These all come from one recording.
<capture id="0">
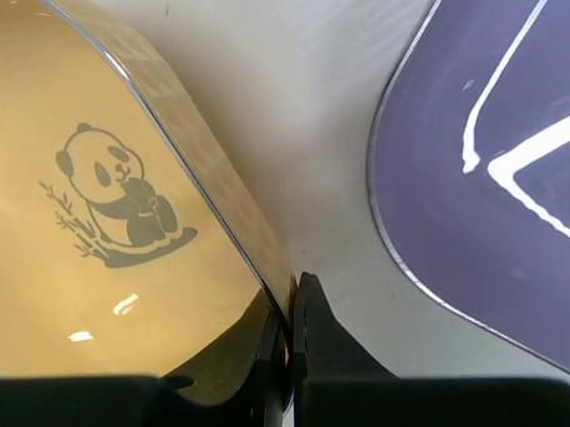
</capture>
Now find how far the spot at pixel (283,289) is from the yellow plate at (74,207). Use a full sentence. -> The real-world distance between the yellow plate at (74,207) and the spot at pixel (283,289) is approximately 8.8cm.
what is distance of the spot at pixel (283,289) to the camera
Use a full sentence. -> The range from the camera to the spot at pixel (283,289) is 12.6cm.
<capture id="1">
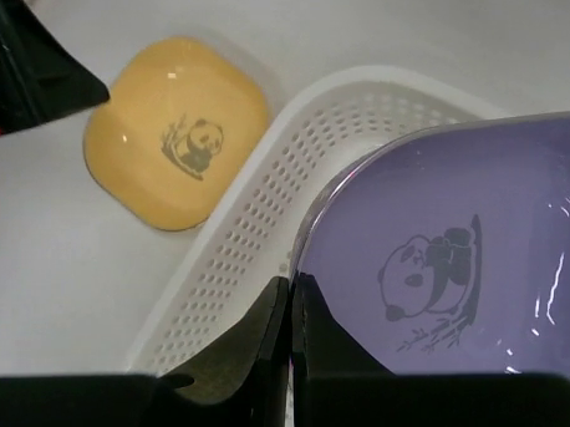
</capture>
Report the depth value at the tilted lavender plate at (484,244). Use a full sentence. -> The distance between the lens and the tilted lavender plate at (484,244) is 17.8cm.
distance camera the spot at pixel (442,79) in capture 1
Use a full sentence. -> The camera is separated from the spot at pixel (442,79) in capture 1 by 38.3cm.
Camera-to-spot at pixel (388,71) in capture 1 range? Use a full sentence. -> The distance from the camera to the spot at pixel (388,71) in capture 1 is 30.6cm.
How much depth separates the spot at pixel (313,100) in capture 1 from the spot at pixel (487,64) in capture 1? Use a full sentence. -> Along the viewing axis, the spot at pixel (487,64) in capture 1 lies beyond the spot at pixel (313,100) in capture 1 by 5.8cm.
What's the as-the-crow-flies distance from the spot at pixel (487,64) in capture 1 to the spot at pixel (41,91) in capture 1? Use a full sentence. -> The 3D distance between the spot at pixel (487,64) in capture 1 and the spot at pixel (41,91) in capture 1 comes to 31.1cm.
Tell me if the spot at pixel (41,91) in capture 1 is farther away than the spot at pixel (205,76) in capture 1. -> nope
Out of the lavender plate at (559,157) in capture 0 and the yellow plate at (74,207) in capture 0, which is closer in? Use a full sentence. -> Of the lavender plate at (559,157) in capture 0 and the yellow plate at (74,207) in capture 0, the camera is closer to the lavender plate.
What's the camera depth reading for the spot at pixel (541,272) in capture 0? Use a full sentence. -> The camera is separated from the spot at pixel (541,272) in capture 0 by 16.1cm.
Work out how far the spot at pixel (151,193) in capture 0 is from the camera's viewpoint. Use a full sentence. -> The distance from the camera to the spot at pixel (151,193) in capture 0 is 16.4cm.
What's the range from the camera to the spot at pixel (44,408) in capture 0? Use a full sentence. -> From the look of it, the spot at pixel (44,408) in capture 0 is 3.3cm from the camera.
